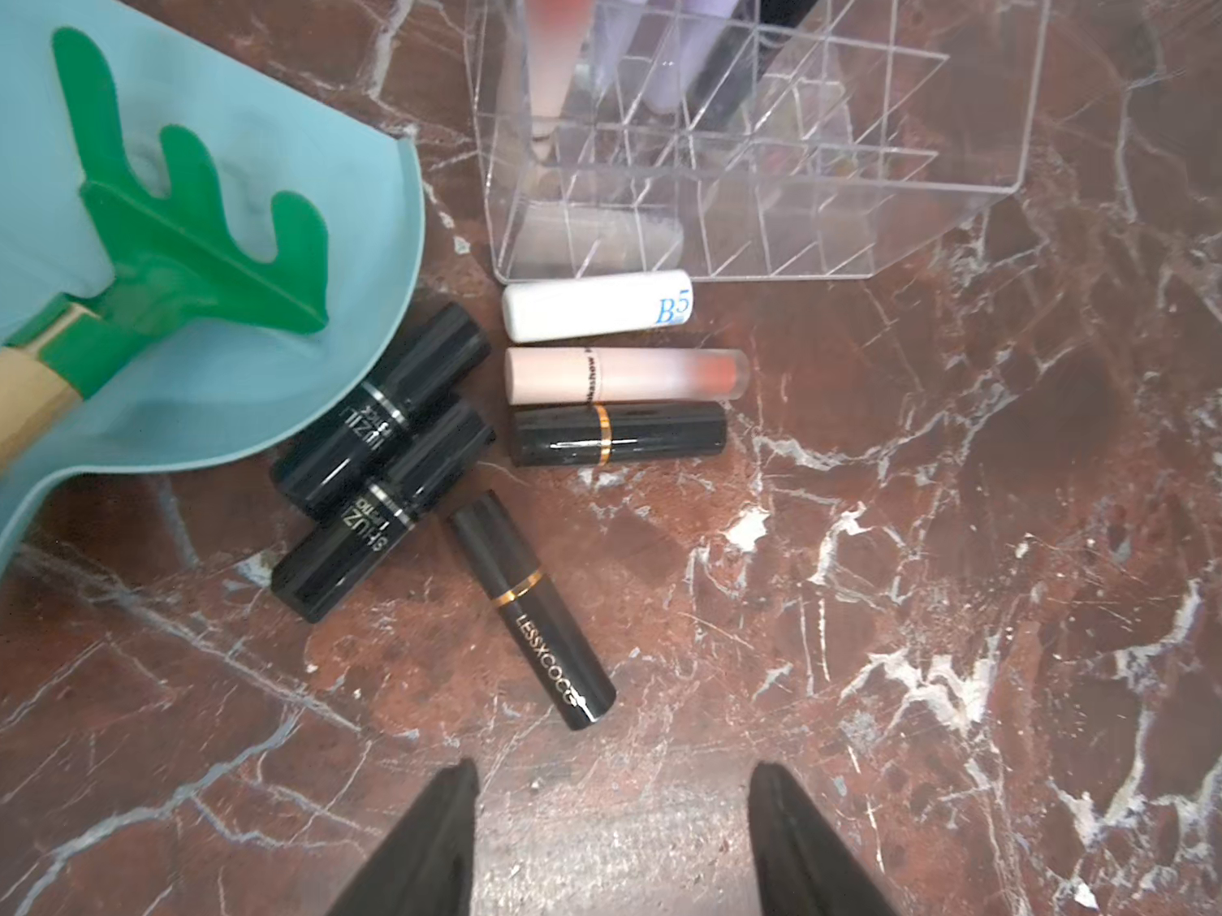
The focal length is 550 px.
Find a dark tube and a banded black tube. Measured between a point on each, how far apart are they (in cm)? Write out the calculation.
Dark tube: at (534, 611), depth ≈ 17.5 cm
Banded black tube: at (619, 434), depth ≈ 19.0 cm
Gap in the image plane ≈ 6.1 cm
Depth gap = 19.0 - 17.5 = 1.5 cm
Straight-line distance = √(gap in the image plane² + depth gap²) = √(6.1² + 1.5²) = 6.3 cm
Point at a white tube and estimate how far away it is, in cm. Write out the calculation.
Pixel: (597, 304)
Edge pixels: (503, 315), (693, 293)
Apparent size = √((693 - 503)² + (315 - 293)²) = 191 px
Real size ≈ 7.1 cm
Depth = focal length × real size / apparent size = 550 × 7.1 / 191 = 20.4 cm
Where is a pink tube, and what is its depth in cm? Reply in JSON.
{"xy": [626, 374], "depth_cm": 19.4}
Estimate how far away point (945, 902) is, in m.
0.240
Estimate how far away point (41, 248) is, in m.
0.155
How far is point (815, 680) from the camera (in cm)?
22.8
